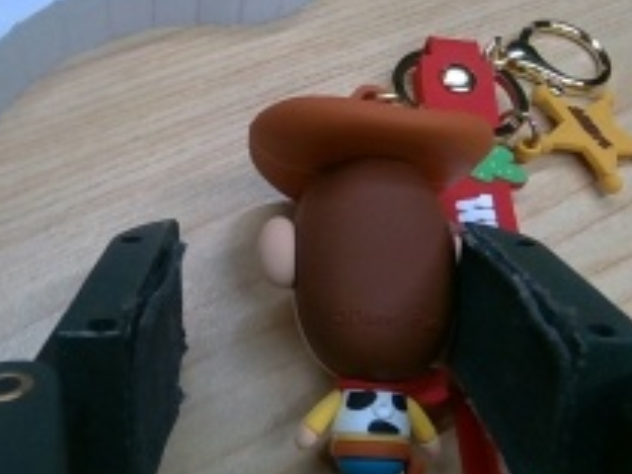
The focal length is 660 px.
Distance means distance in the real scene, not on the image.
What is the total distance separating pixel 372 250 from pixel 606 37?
0.398 ft

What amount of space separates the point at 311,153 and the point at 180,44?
0.220 feet

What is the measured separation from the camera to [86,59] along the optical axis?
13.9 cm

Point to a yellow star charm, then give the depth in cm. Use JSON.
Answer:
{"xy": [587, 138], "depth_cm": 14.9}

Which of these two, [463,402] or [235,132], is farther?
[235,132]

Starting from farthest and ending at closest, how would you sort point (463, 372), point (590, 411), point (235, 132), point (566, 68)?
1. point (566, 68)
2. point (235, 132)
3. point (463, 372)
4. point (590, 411)

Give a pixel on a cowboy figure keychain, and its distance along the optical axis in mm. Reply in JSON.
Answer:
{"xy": [372, 271], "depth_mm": 88}

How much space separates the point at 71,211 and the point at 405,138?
6.4 centimetres

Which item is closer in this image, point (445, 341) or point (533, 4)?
point (445, 341)

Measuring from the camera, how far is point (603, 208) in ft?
0.476

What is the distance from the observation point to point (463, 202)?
131 mm

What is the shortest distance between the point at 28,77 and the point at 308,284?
0.081 meters

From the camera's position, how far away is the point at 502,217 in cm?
13.1

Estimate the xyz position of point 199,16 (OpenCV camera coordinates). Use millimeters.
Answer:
(-27, -50, 149)

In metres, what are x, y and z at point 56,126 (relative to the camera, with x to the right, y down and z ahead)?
(-0.052, -0.022, 0.129)

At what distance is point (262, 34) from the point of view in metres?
0.153

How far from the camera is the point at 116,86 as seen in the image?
0.137 m

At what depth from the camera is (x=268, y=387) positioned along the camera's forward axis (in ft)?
0.361

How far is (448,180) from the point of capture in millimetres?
100
